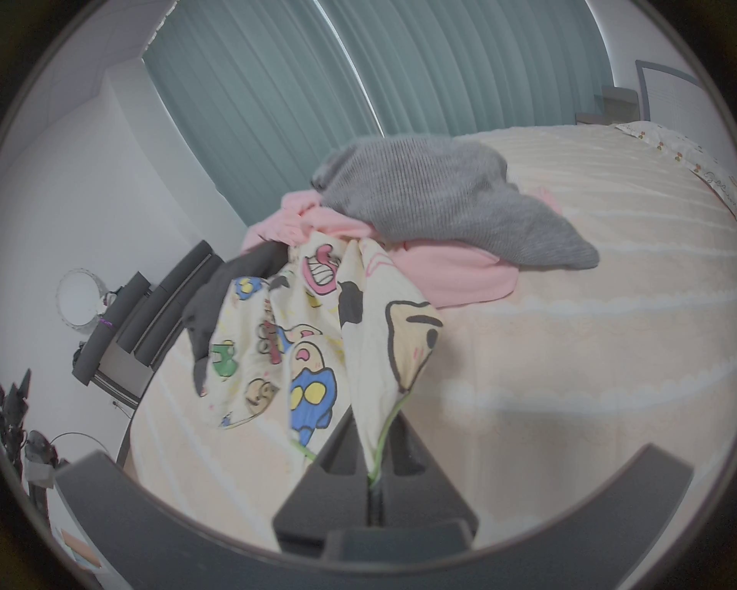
Compare the point at (521,421) with the point at (418,197): which one is closer to the camera?
A: the point at (418,197)
B: the point at (521,421)
B
Measure the point at (195,208) to the point at (483,277), straight line.
A: 121.0 centimetres
B: 223.3 centimetres
C: 412.0 centimetres
B
How far back from the lens is the point at (301,214)?
A: 13.0 centimetres
B: 33.1 centimetres
C: 20.8 centimetres
C
